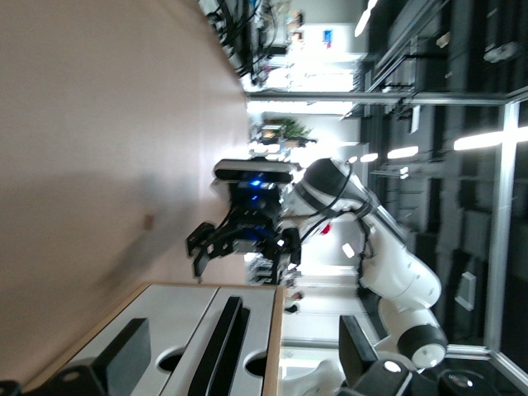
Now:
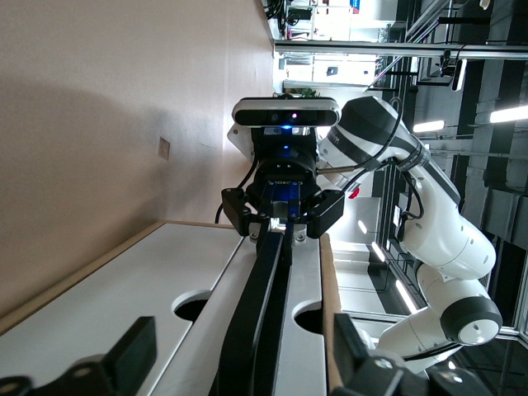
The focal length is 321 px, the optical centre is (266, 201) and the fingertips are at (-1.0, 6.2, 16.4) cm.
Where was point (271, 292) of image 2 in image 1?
[227, 345]
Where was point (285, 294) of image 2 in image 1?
[240, 346]
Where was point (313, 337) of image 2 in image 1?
[255, 381]
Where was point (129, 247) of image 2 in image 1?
[121, 310]
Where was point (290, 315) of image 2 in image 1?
[242, 364]
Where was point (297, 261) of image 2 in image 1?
[254, 316]
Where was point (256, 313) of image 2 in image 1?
[213, 362]
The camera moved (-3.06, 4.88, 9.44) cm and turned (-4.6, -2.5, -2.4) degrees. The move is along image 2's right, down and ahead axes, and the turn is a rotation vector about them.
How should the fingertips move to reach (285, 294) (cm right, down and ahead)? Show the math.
In image 1: (240, 346)
Lens distortion: small
Without the rotation = (240, 346) rotated by (4.6, 2.5, 2.4) degrees = (249, 315)
Parallax in x = 249 - 285 = -36 px
Pixels from centre = 249 - 266 = -17 px
Depth = (focal length * move right - pixels from centre * move ahead) / parallax = (321 * (-3.06) - (-17) * 9.44) / (-36) = (-982.26 - (-160.48)) / (-36) = -821.78 / (-36) = 22.8 cm
Right of the camera = (x - centre x) * depth / focal length = (285 - 266) * 22.8 / 321 = 1.3 cm
Down from the camera = (y - centre y) * depth / focal length = (294 - 201) * 22.8 / 321 = 6.6 cm
From the fingertips = (right, down, depth) - fingertips = (1.3, 6.6, 22.8) - (-1.0, 6.2, 16.4) = (2.3, 0.4, 6.4) cm
If I closed now, would that point be between the fingertips? no
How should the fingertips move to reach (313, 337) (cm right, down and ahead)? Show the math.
In image 1: (255, 381)
Lens distortion: small
Without the rotation = (255, 381) rotated by (4.6, 2.5, 2.4) degrees = (262, 348)
Parallax in x = 262 - 313 = -51 px
Pixels from centre = 262 - 266 = -4 px
Depth = (focal length * move right - pixels from centre * move ahead) / parallax = (321 * (-3.06) - (-4) * 9.44) / (-51) = (-982.26 - (-37.76)) / (-51) = -944.5 / (-51) = 18.5 cm
Right of the camera = (x - centre x) * depth / focal length = (313 - 266) * 18.5 / 321 = 2.7 cm
Down from the camera = (y - centre y) * depth / focal length = (337 - 201) * 18.5 / 321 = 7.8 cm
From the fingertips = (right, down, depth) - fingertips = (2.7, 7.8, 18.5) - (-1.0, 6.2, 16.4) = (3.7, 1.6, 2.1) cm
If I closed now, would that point be between the fingertips? no
